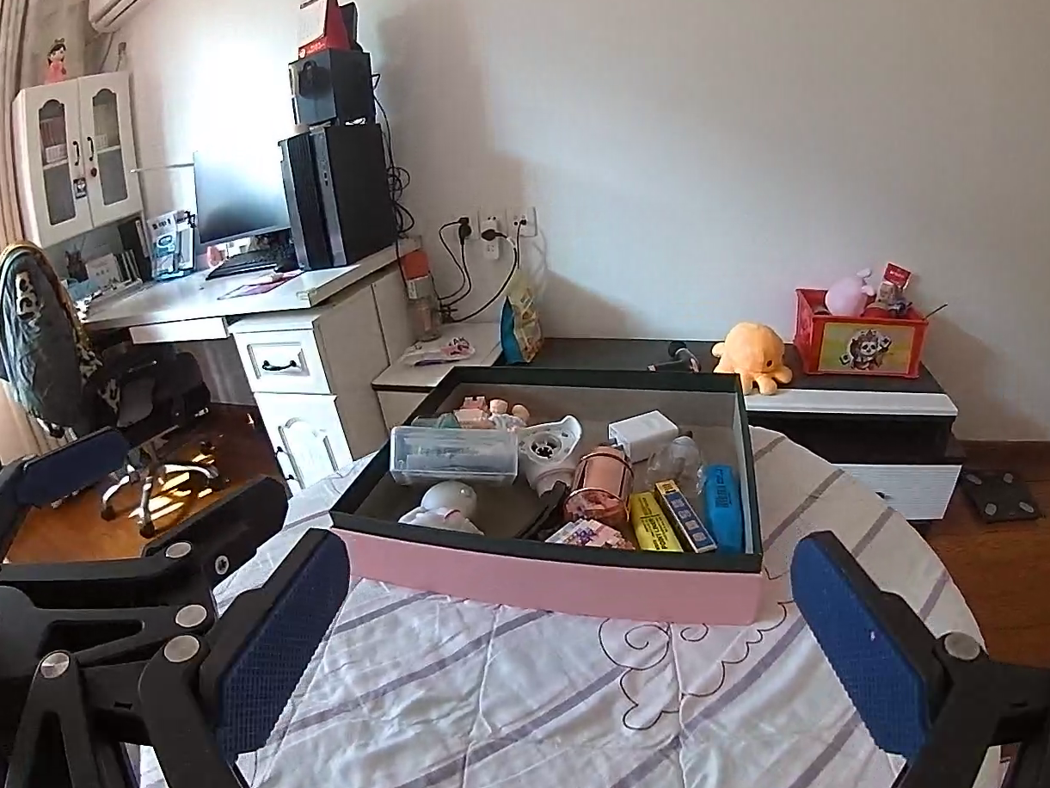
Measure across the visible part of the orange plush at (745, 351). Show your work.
Physical span ≈ 17.2 cm
Endpoints: (727, 333), (778, 384)
Span in pixels = sqrt((778 - 727)^2 + (384 - 333)^2) = 72 px
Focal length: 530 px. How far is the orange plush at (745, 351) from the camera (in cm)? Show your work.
Distance = focal length * physical span / span in pixels = 530 * 17.2 / 72 = 126.6 cm
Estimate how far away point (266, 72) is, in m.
1.393
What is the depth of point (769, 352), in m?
1.180
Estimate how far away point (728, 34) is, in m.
1.125
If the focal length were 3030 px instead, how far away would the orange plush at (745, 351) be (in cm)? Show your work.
Distance = focal length * physical span / span in pixels = 3030 * 17.2 / 72 = 723.8 cm
